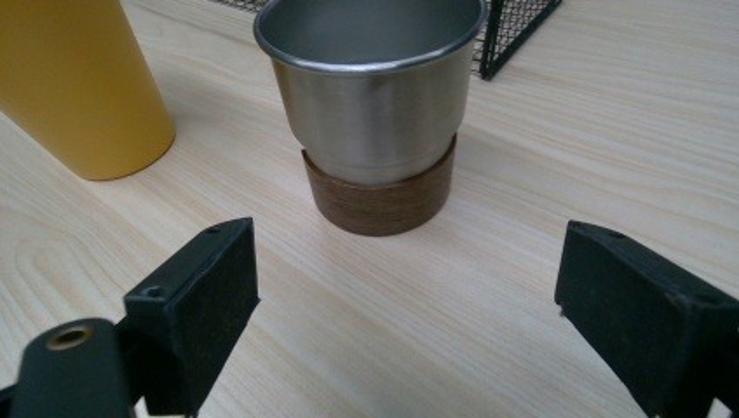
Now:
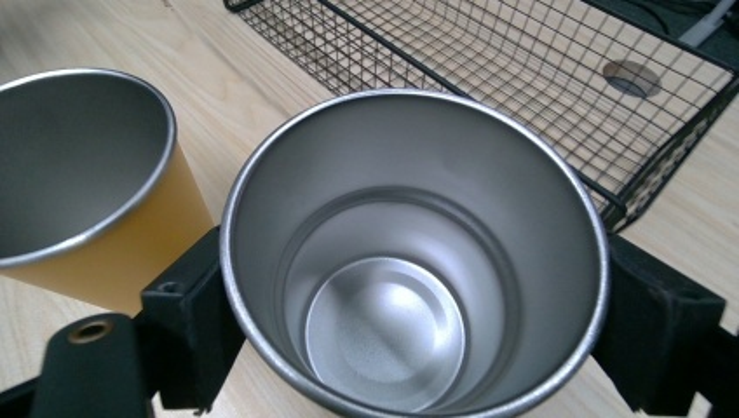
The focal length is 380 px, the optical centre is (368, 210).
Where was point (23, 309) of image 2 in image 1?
out of view
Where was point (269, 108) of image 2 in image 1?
[203, 33]
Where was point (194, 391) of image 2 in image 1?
on the gripper
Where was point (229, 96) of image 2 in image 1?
[164, 33]
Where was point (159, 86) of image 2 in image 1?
hidden
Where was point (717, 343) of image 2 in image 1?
on the gripper
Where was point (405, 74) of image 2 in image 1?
out of view
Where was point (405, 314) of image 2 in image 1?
out of view
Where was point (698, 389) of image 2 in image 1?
on the gripper
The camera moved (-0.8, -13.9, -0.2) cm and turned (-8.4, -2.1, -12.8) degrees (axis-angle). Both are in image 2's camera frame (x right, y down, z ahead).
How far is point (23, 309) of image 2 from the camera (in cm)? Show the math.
In image 1: out of view, so can't triangulate
Depth by eye ~ 21.0 cm
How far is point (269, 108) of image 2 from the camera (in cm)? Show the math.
In image 1: (203, 33)
Lens distortion: small
Corrected for the turn = (203, 33) rotated by (8.4, 2.1, 12.8) degrees = (258, -71)
Disparity in y = -71 - 108 = -179 px
Pixels from centre = -71 - 210 = -281 px
Depth = (focal length * move down - pixels from centre * move ahead) / disparity = (380 * (-13.9) - (-281) * (-0.2)) / (-179) = (-5282 - 56.2) / (-179) = -5338.2 / (-179) = 29.8 cm
